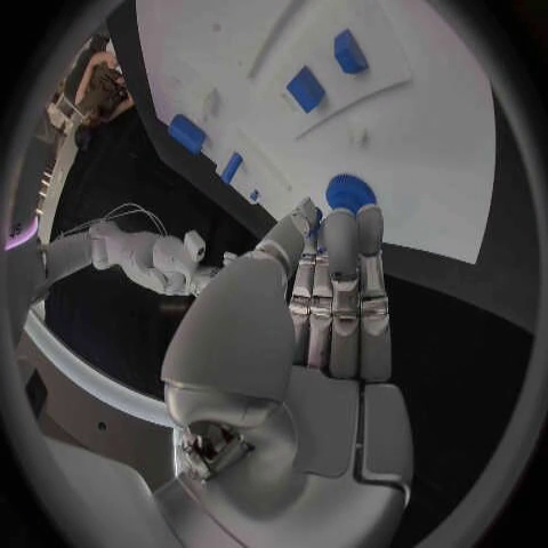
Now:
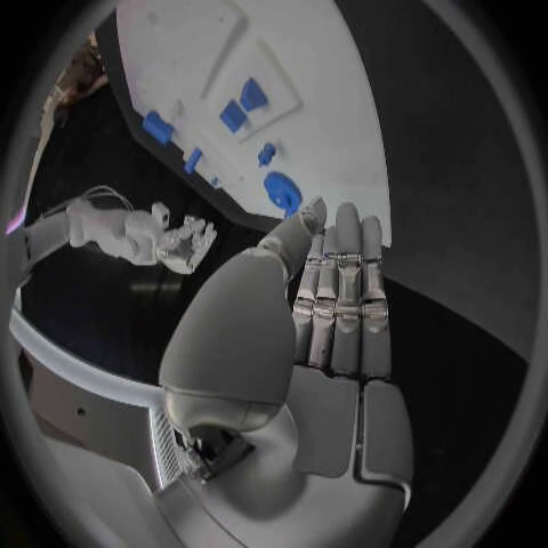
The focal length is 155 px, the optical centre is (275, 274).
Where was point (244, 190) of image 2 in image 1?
[291, 203]
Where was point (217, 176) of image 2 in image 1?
[257, 188]
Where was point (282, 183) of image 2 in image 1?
[356, 188]
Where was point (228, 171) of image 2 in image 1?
[273, 180]
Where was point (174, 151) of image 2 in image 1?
[203, 167]
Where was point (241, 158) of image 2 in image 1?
[296, 159]
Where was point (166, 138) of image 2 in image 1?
[196, 147]
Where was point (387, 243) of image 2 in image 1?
[469, 258]
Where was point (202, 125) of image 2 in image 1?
[245, 119]
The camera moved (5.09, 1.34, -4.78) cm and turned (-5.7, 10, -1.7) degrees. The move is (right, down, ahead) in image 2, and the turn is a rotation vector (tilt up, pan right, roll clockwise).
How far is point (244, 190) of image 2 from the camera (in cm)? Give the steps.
Same point in image 1: (291, 203)
Lens distortion: too large to triangulate
Depth by eye ≈ 30.8 cm
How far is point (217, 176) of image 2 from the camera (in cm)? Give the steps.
Same point in image 1: (257, 188)
Lens distortion: too large to triangulate
Depth by eye ≈ 29.4 cm
